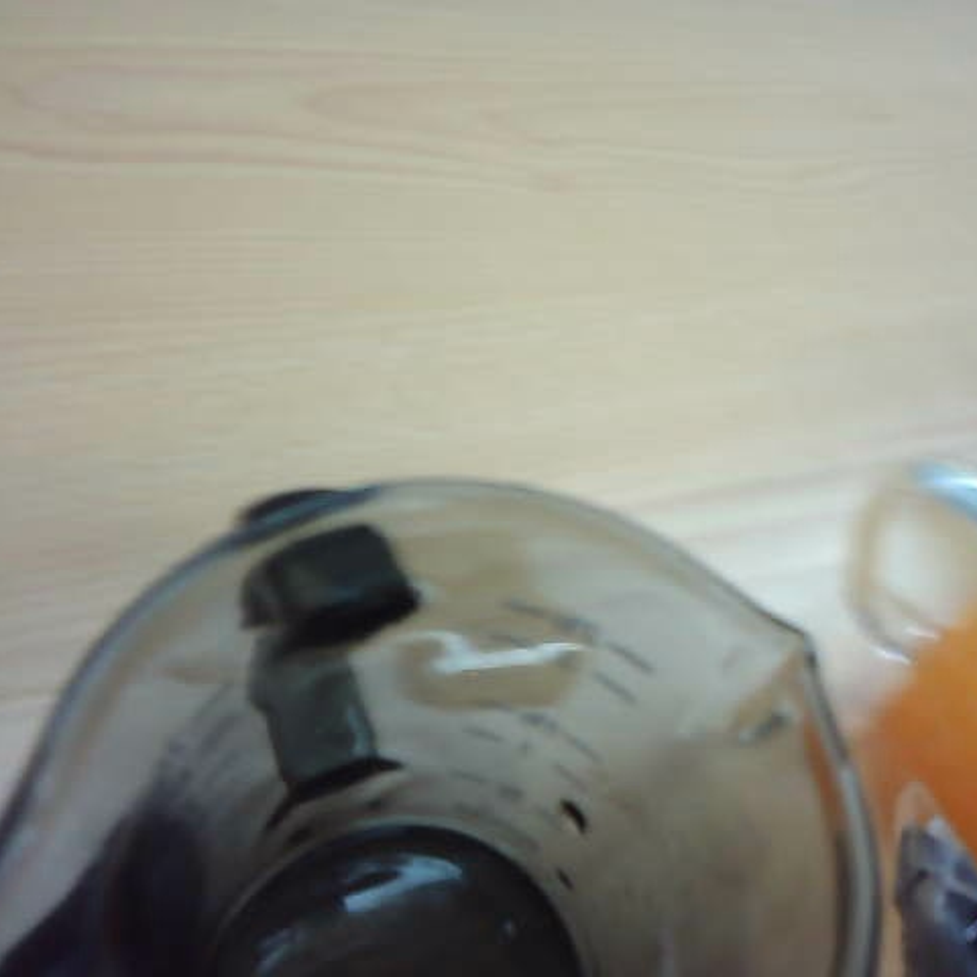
- Guess how far the measuring cup at (x=345, y=794) is from the lens. In millimeters, please. No need to be exact. Just the number.
= 123
- Give the horizontal offset in the image from the fingertips to the measuring cup at (x=345, y=794). In millimeters, please. No need to be exact. Just the number. Use signs: + is right.
= -28
